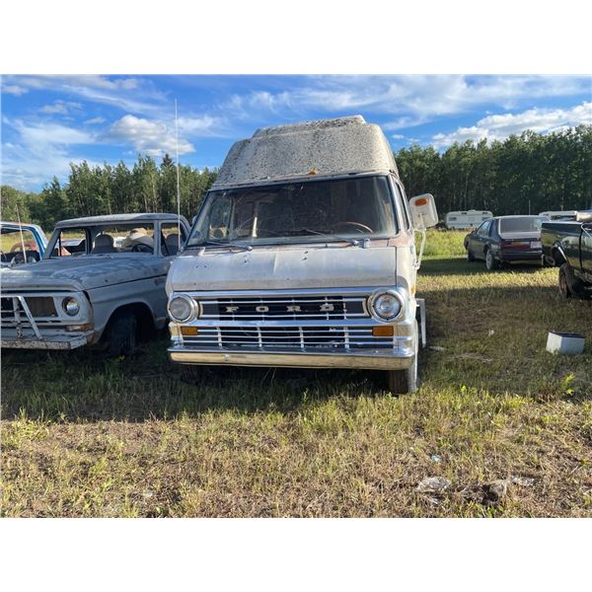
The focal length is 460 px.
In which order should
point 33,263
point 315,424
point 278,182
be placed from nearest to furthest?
point 315,424 < point 278,182 < point 33,263

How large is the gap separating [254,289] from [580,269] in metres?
5.88

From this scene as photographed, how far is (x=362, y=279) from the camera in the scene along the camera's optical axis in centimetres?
352

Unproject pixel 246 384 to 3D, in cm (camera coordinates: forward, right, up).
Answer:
(451, -49, -87)

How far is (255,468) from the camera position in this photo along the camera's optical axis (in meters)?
3.10

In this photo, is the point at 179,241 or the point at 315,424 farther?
the point at 179,241

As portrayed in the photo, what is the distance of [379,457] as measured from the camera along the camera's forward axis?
125 inches

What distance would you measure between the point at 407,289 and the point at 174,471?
2139mm

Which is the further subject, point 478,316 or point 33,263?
point 478,316

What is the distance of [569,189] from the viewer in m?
36.8

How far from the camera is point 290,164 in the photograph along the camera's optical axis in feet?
15.7

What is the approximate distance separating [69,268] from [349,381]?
3366 mm

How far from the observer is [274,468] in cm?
308

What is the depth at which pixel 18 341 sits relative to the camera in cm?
473

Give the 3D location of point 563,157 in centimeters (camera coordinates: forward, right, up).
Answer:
(3847, 2245, 1162)

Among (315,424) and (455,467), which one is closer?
(455,467)

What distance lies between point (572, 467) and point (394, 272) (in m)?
1.77

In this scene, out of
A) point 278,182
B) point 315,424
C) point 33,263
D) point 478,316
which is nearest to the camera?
point 315,424

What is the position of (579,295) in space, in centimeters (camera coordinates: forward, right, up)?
(764, 472, 1)

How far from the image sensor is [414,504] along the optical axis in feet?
8.82

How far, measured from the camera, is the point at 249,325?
3.78m

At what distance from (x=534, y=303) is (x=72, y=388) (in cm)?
703

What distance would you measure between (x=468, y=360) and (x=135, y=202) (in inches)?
801
